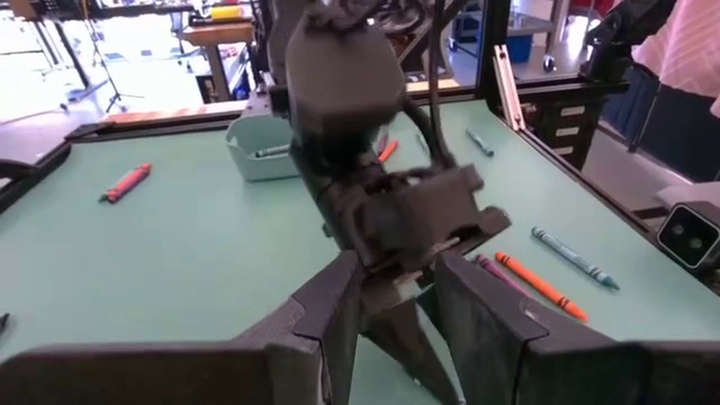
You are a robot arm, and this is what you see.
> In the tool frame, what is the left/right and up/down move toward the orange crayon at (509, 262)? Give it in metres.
Right 0.12 metres / down 0.10 metres
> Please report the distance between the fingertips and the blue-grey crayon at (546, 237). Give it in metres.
0.30 metres
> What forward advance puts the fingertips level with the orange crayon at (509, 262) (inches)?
8 inches
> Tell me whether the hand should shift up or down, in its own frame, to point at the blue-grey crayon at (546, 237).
Down
